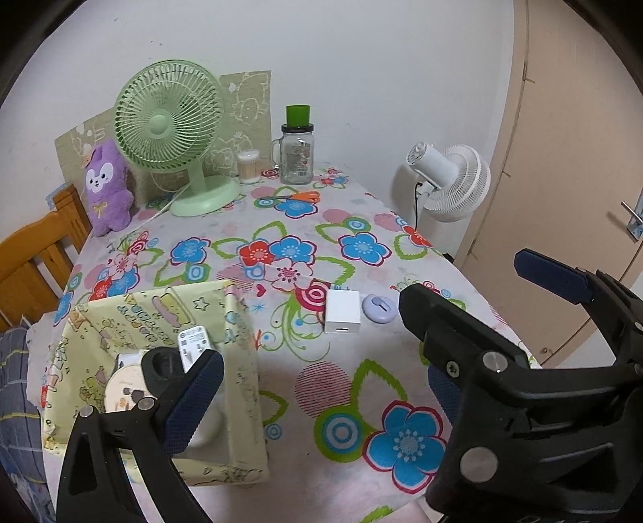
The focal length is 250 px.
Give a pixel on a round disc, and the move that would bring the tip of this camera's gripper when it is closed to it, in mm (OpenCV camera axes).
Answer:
[125, 388], offset (-191, 69, 33)

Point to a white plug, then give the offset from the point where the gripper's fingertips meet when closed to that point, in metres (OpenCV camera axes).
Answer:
(194, 344), offset (-0.111, 0.019, 0.056)

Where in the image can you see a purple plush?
(107, 189)

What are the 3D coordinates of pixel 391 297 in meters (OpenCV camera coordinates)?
(0.089, 0.022, 0.317)

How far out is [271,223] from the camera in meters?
0.427

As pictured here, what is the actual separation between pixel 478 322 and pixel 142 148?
18.98 inches

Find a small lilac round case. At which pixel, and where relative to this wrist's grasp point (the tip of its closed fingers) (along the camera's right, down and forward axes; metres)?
(379,306), offset (0.068, -0.004, 0.165)

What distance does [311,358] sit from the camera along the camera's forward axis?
0.830 feet

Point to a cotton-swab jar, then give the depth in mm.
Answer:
[247, 167], 524 mm

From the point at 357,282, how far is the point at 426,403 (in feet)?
0.593

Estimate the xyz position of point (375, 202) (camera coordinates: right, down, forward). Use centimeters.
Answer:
(10.9, -16.8, 50.1)

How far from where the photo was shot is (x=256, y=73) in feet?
1.385

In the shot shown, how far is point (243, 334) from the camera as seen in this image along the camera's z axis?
0.621 feet

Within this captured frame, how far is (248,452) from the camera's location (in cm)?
11.7

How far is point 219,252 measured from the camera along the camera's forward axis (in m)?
0.358

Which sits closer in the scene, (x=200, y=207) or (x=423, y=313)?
(x=423, y=313)

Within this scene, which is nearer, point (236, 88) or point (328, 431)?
point (328, 431)

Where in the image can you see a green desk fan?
(173, 133)

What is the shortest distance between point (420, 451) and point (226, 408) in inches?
7.21

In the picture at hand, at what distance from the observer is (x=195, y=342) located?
0.187 m

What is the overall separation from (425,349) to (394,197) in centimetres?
92.1

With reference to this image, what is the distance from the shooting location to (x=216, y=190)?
19.01 inches
